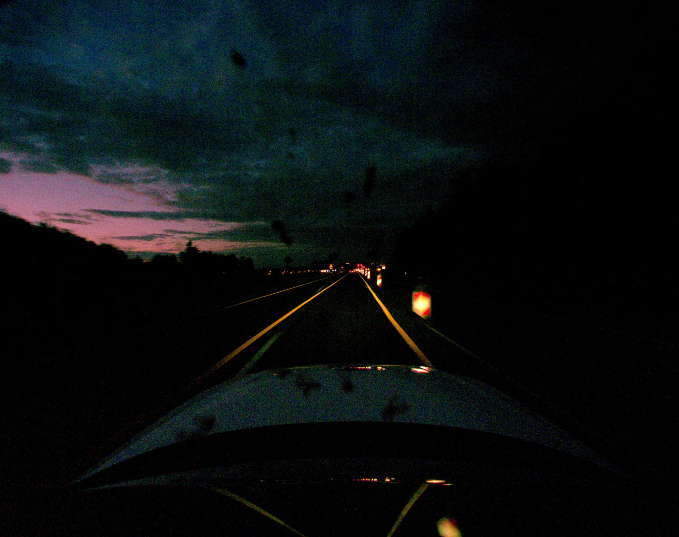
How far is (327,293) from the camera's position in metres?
16.1

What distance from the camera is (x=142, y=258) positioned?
41630mm

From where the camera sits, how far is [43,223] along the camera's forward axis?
45134 millimetres

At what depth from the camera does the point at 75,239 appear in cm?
4889

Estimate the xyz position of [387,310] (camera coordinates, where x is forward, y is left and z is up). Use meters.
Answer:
(9.07, -1.55, -1.53)

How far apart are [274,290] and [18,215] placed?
174 feet

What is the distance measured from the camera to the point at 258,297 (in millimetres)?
14030

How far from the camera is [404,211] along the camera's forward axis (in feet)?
24.7

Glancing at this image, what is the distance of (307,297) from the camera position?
1361cm

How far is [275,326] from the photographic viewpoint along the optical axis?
22.0 feet

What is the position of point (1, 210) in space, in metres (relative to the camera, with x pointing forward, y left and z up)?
(39.72, 53.56, 8.77)

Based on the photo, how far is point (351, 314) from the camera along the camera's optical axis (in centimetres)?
841

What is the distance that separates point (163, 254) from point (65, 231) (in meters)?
18.6

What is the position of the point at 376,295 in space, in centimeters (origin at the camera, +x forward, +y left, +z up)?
(1429, -179, -156)
